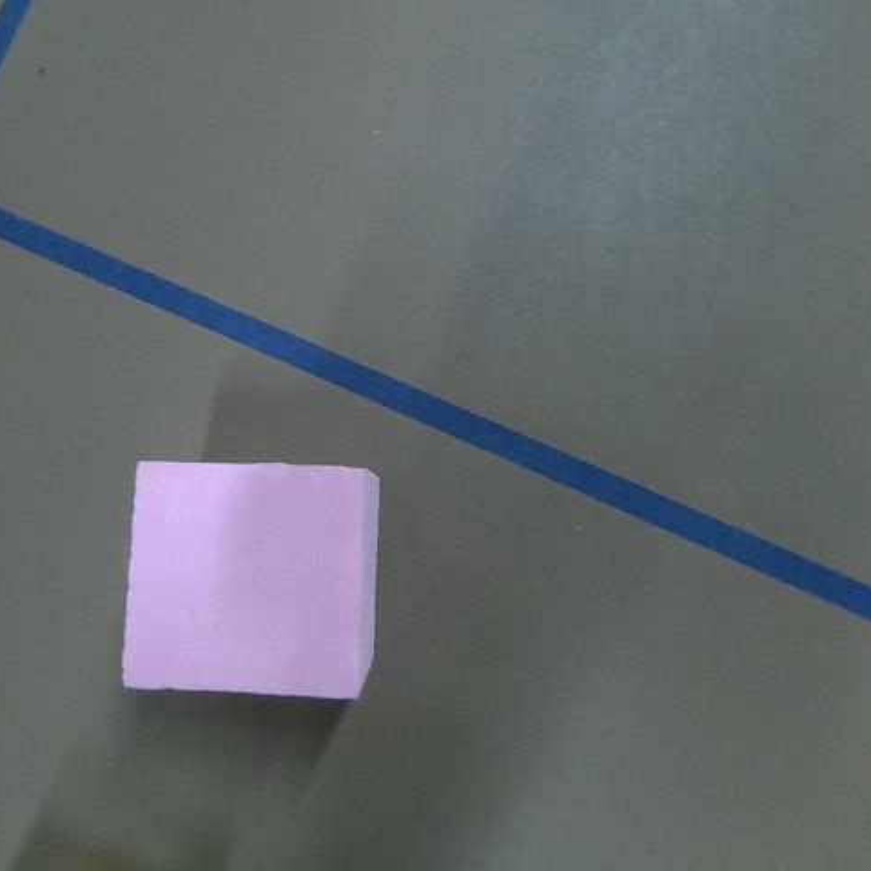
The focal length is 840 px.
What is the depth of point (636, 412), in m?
0.280
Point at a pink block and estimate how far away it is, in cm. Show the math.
Location: (254, 557)
Edge pixels: (246, 690), (257, 465)
Size in pixels = √((257 - 246)² + (690 - 465)²) = 225 px
Actual size ≈ 5.9 cm
Distance = focal length · actual size / size in pixels = 840 · 5.9 / 225 = 22.0 cm
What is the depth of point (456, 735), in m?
0.275
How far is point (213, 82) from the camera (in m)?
0.297
